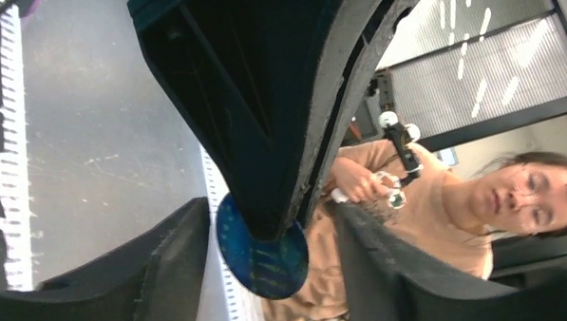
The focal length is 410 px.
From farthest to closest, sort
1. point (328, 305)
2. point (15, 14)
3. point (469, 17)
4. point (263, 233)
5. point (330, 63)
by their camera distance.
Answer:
point (469, 17) → point (328, 305) → point (15, 14) → point (263, 233) → point (330, 63)

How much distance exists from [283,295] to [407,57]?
4.134m

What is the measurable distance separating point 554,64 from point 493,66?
1.532ft

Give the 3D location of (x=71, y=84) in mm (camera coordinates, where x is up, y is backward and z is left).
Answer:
(89, -471, 247)

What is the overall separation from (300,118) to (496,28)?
4264mm

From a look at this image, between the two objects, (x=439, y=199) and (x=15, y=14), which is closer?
(x=15, y=14)

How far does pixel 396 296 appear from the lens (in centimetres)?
6.9

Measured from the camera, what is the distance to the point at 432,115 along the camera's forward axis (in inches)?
148.92

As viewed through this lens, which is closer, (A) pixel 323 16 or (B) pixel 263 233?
(A) pixel 323 16

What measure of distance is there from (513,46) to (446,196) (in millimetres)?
3351

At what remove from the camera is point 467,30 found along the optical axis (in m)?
3.802

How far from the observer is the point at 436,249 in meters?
0.955

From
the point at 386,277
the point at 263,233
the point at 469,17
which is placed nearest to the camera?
the point at 386,277

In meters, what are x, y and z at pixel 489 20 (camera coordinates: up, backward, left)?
(1.295, -3.760, -1.902)

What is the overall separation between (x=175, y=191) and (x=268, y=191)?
0.498 meters

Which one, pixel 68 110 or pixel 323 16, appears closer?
pixel 323 16

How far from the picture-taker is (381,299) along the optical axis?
0.078 meters

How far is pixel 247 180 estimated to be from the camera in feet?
0.443

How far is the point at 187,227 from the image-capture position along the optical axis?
108 millimetres

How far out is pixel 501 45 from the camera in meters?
3.670

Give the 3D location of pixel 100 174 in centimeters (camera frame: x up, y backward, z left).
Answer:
(-1.6, -47.2, 21.3)

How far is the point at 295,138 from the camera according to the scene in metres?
0.116

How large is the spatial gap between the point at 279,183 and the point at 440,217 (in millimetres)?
910
